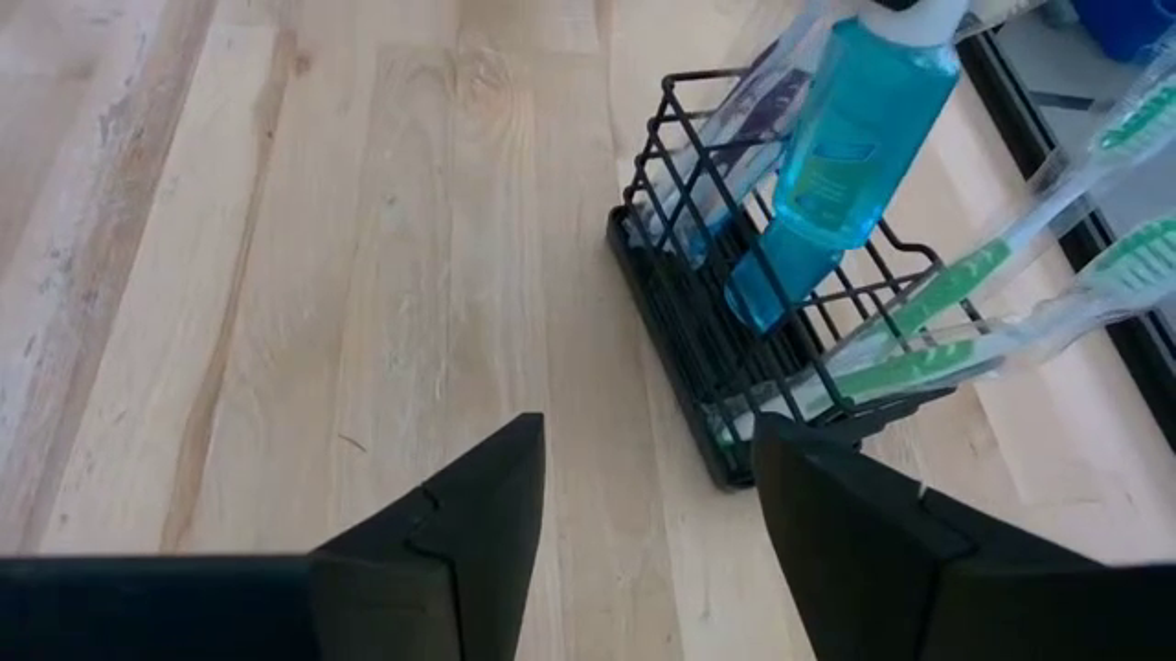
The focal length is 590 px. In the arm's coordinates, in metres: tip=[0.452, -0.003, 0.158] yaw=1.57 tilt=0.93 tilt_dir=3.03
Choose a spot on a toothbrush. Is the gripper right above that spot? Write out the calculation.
Toothbrush: pixel (1125, 281)
Going straight down, the gripper lands at: (558, 580)
Error right in the image ≈ 0.111 m
Error up in the image ≈ 0.040 m
Image right, in the arm's axes = (cos(yaw), sin(yaw)) = (cos(1.57), sin(1.57)) = (0.001, 1.000)
Image up, in the arm's axes = (-sin(yaw), cos(yaw)) = (-1.000, 0.001)
Move = error right × image right + error up × image up = 0.111 × (0.001, 1.000) + 0.040 × (-1.000, 0.001) = (-0.040, 0.111) m
Target = tip + move = (0.452, -0.003) + (-0.040, 0.111) = (0.412, 0.108) m
Length of the move = √((-0.040)² + 0.111²) = 0.118 m
Lined up (within 0.02 m)? 0.118 ≥ 0.02, so no
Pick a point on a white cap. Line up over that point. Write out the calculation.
White cap: pixel (892, 28)
Going straight down, the gripper lands at: (558, 580)
Error right in the image ≈ 0.065 m
Error up in the image ≈ 0.109 m
Image right, in the arm's axes = (cos(yaw), sin(yaw)) = (cos(1.57), sin(1.57)) = (0.001, 1.000)
Image up, in the arm's axes = (-sin(yaw), cos(yaw)) = (-1.000, 0.001)
Move = error right × image right + error up × image up = 0.065 × (0.001, 1.000) + 0.109 × (-1.000, 0.001) = (-0.109, 0.065) m
Target = tip + move = (0.452, -0.003) + (-0.109, 0.065) = (0.343, 0.062) m
Length of the move = √((-0.109)² + 0.065²) = 0.127 m
Lined up to begin with (within 0.02 m)? 0.127 ≥ 0.02, so no
